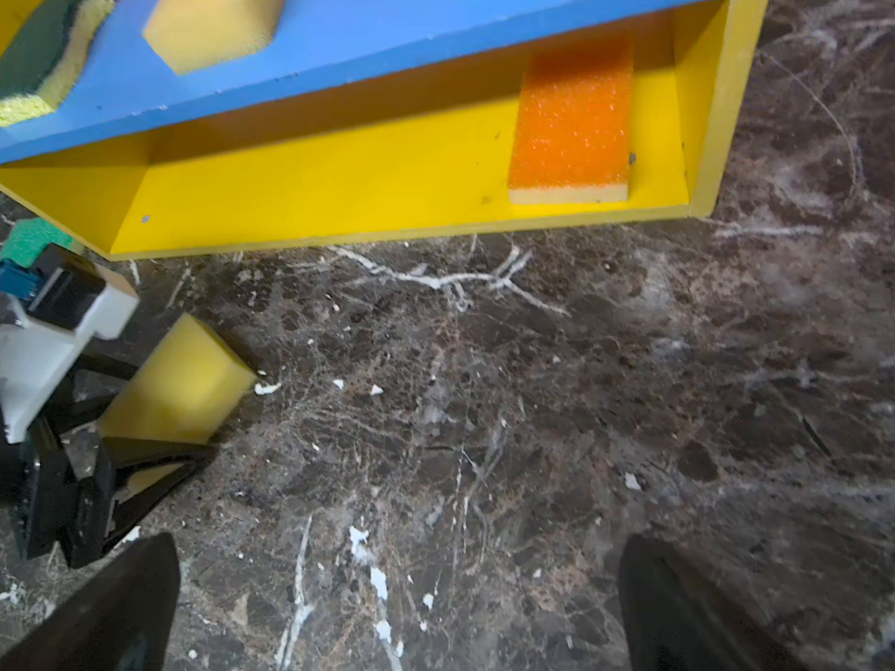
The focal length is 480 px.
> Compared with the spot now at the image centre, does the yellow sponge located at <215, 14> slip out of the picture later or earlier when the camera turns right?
earlier
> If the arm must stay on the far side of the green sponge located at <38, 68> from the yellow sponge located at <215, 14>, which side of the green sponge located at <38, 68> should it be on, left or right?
left
